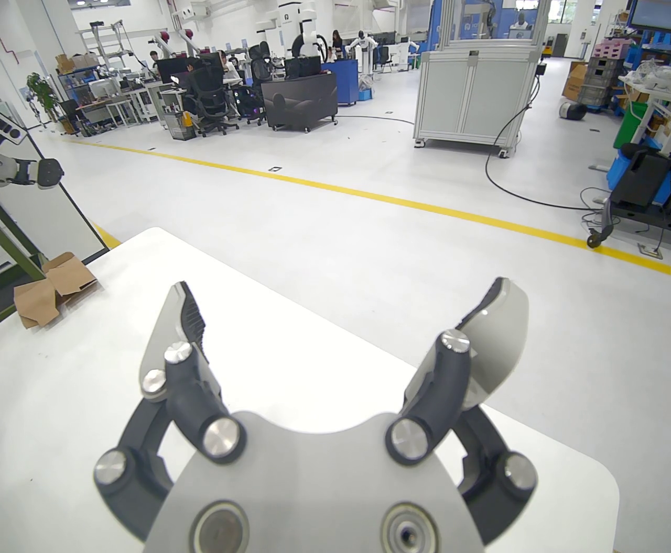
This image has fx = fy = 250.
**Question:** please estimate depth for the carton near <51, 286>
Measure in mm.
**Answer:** 495mm

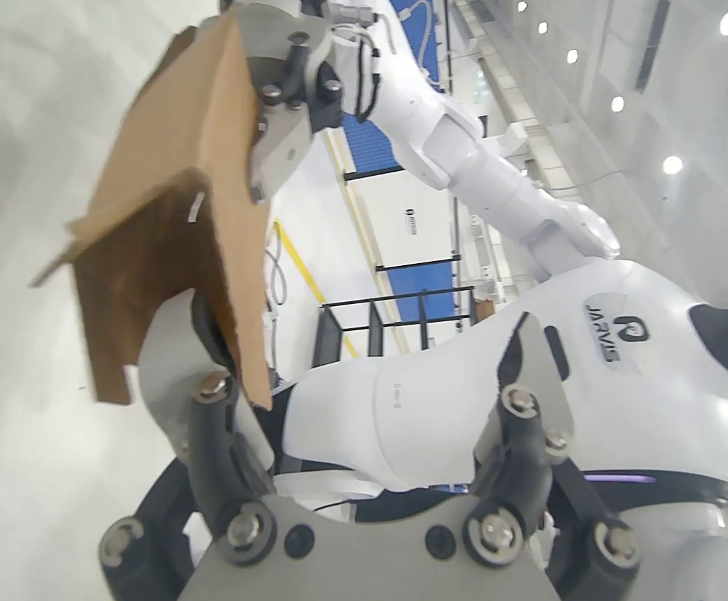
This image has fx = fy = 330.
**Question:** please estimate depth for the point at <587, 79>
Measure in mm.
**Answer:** 4264mm

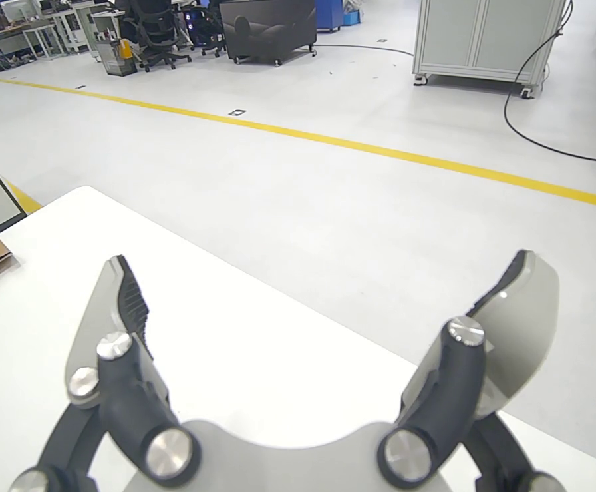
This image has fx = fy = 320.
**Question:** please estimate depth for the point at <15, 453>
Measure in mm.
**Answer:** 324mm

